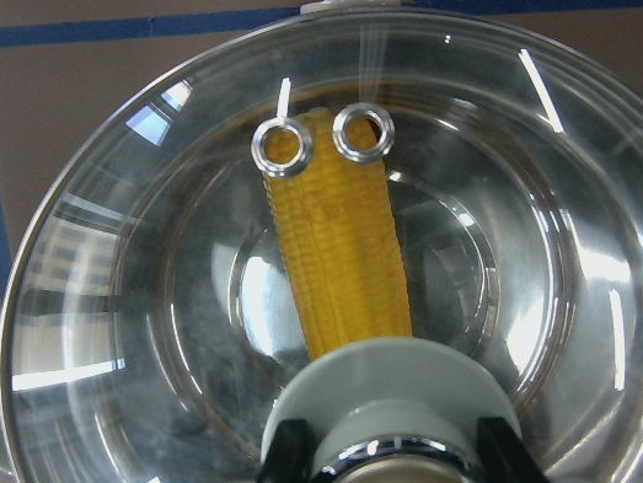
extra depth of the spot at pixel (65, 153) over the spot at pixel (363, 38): 13 cm.
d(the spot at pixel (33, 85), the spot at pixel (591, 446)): 32 cm.
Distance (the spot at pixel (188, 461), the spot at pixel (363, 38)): 18 cm.
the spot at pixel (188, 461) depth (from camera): 24 cm.
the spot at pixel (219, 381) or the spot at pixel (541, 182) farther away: The spot at pixel (219, 381).
